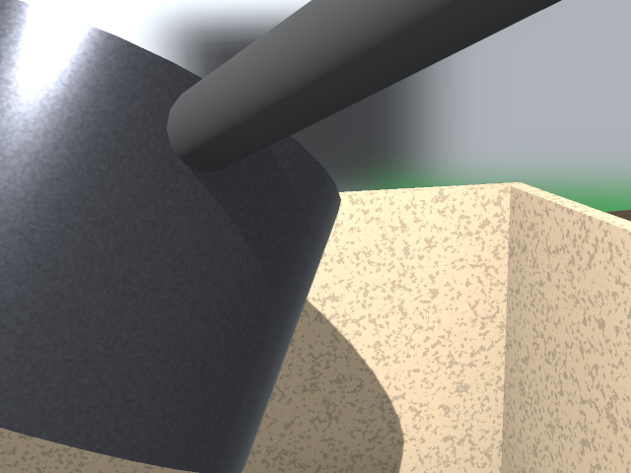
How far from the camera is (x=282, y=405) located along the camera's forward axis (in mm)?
367

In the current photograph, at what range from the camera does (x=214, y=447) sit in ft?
0.641

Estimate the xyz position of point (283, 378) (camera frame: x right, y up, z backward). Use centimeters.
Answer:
(-1.7, -7.3, -36.4)

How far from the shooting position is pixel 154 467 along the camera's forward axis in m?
0.365

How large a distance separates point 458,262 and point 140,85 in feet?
0.748

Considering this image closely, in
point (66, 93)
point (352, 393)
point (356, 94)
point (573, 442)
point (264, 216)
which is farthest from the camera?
point (352, 393)

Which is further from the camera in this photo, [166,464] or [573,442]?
[573,442]

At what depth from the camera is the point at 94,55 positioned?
17.1cm

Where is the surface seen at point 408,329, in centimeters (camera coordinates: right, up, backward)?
(4.9, -4.9, -36.7)

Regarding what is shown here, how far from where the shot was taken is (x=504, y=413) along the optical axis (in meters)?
0.385

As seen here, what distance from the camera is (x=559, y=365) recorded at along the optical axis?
1.038 ft

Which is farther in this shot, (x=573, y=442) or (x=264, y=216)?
(x=573, y=442)

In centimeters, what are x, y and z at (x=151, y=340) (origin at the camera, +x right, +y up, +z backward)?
(-4.1, -2.6, -17.4)

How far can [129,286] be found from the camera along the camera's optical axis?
17.1cm

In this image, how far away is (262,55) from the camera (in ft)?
0.471

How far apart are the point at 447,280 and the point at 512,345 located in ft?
0.160

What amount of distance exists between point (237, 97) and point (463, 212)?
0.226 metres

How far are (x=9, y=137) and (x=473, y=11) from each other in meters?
0.112

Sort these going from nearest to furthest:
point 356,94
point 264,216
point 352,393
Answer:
point 356,94 < point 264,216 < point 352,393

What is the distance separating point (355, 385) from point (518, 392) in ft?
0.275

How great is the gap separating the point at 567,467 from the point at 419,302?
0.340ft

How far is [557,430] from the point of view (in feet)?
1.058

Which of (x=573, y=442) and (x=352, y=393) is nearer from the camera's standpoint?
(x=573, y=442)
